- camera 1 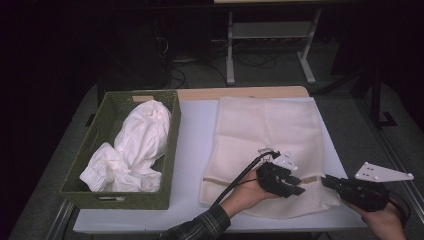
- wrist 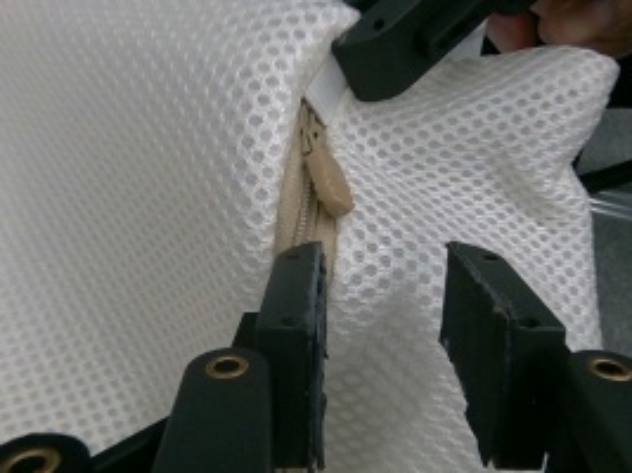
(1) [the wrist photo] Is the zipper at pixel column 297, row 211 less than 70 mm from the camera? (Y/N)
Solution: N
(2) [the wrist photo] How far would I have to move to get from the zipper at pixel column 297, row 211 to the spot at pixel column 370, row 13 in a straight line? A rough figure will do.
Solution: Looks like 52 mm.
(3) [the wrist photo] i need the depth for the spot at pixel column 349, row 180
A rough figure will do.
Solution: It's roughly 138 mm from the lens.
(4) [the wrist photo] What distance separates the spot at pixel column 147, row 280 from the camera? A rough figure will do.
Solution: It's about 150 mm away.
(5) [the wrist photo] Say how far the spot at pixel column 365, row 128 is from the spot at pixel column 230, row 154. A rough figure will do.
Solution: 39 mm
